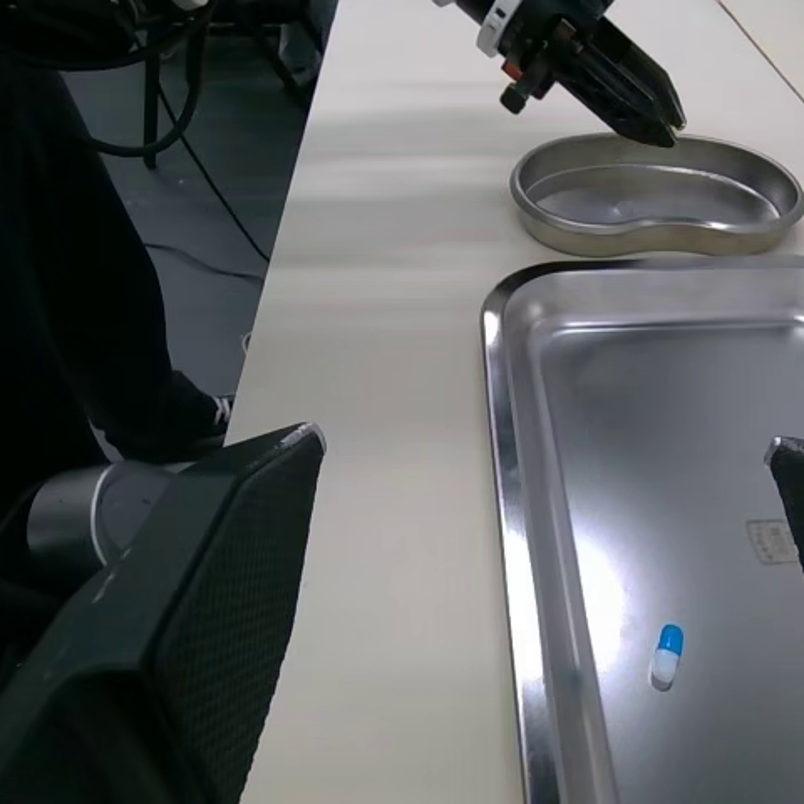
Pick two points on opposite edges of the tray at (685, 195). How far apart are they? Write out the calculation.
Actual size ≈ 17.7 cm
Endpoints: (513, 195), (803, 195)
Size in the image = 803 - 513 = 290 px
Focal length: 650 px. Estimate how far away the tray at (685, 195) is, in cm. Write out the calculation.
Distance from the camera = focal length * actual size / size in the image = 650 * 17.7 / 290 = 39.7 cm
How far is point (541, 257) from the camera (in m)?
0.389
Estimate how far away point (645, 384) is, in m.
0.319
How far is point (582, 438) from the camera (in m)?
0.297
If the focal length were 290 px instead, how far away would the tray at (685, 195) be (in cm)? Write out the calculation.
Distance from the camera = focal length * actual size / size in the image = 290 * 17.7 / 290 = 17.7 cm
